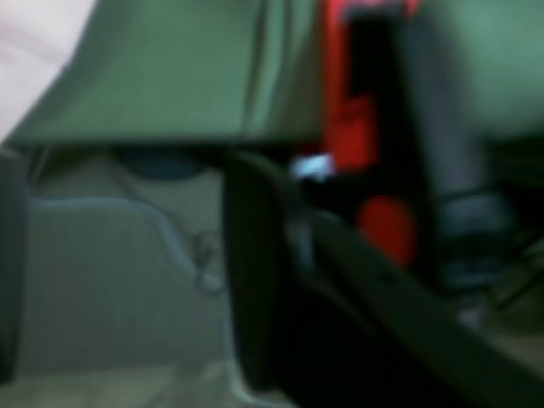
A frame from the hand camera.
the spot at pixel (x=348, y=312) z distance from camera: 7.8cm
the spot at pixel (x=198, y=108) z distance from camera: 17.2cm
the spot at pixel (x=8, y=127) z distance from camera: 14.8cm
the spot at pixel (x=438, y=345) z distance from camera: 7.0cm
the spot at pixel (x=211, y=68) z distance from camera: 17.1cm
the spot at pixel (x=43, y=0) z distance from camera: 14.1cm
